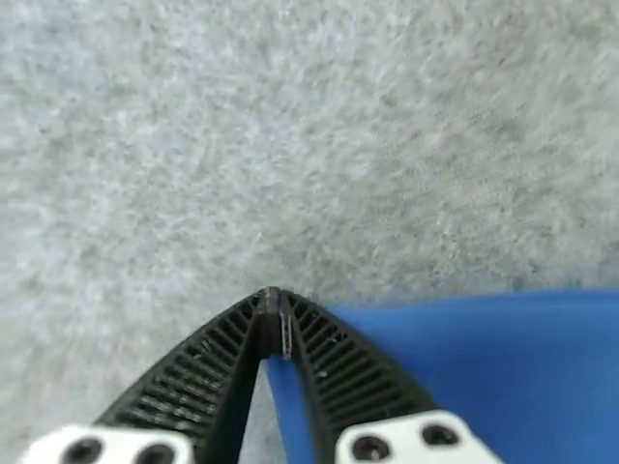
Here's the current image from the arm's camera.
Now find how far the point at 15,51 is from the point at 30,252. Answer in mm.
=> 51 millimeters
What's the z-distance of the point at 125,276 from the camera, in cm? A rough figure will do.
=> 12 centimeters
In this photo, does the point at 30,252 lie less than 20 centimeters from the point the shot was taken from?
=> yes
